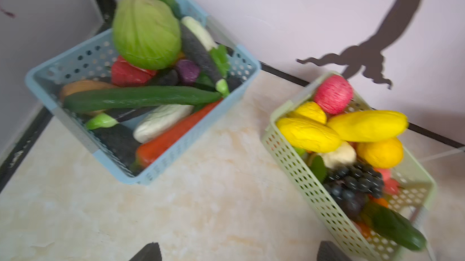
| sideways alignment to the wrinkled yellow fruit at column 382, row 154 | Right: 266mm |
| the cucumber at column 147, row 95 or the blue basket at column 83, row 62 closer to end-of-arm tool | The cucumber |
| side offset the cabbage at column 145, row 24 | Left: 126mm |
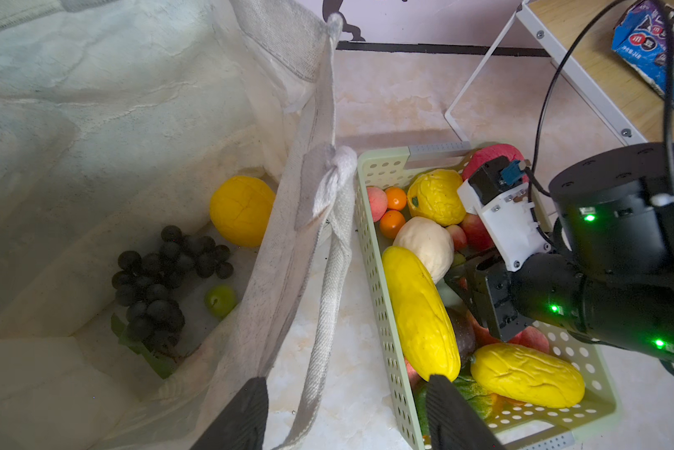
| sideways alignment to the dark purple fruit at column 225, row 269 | Left: 128mm |
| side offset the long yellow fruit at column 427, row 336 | Right: 74mm |
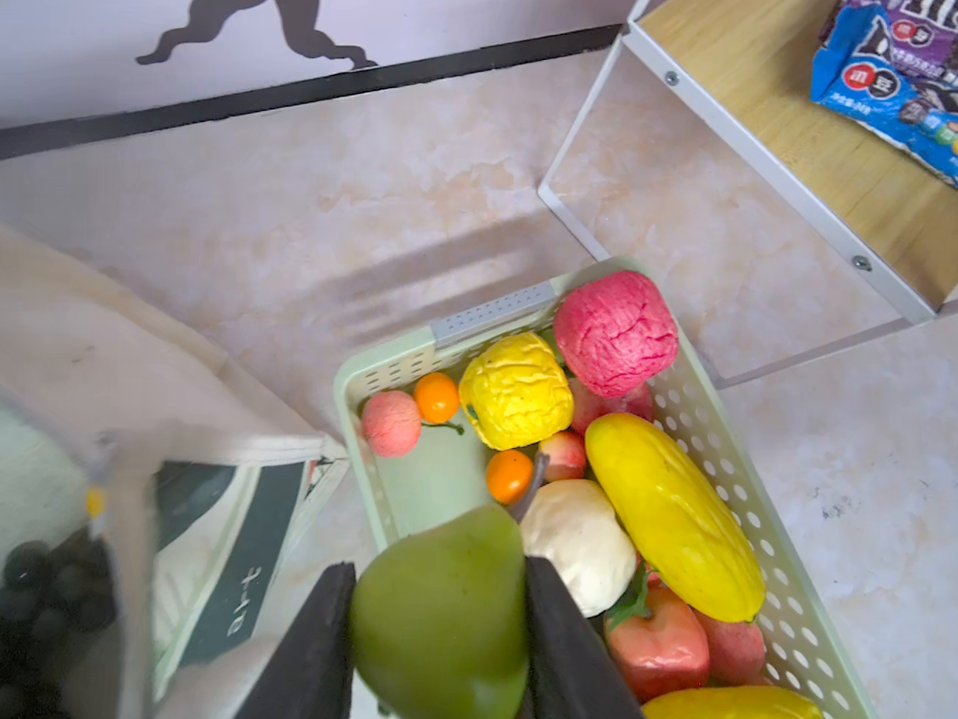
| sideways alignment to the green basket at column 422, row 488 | Left: 4mm |
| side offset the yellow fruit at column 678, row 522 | Right: 134mm |
